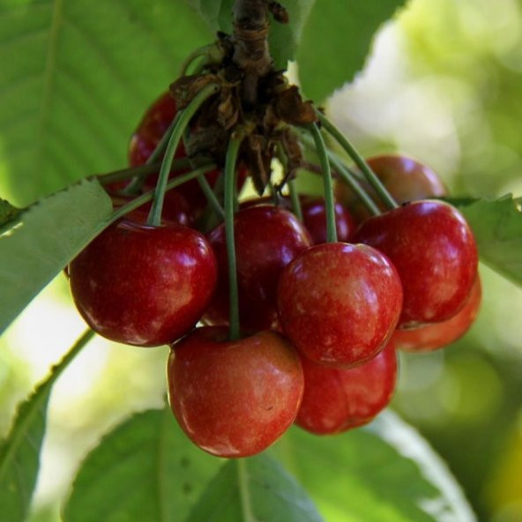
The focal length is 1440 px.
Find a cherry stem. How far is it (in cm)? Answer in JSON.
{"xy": [230, 231], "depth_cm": 23.2}
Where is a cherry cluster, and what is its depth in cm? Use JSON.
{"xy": [279, 299], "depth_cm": 22.5}
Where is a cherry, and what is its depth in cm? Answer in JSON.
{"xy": [143, 281], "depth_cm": 22.1}
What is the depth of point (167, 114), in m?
0.273
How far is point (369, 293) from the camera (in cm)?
22.2
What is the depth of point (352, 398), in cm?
25.4
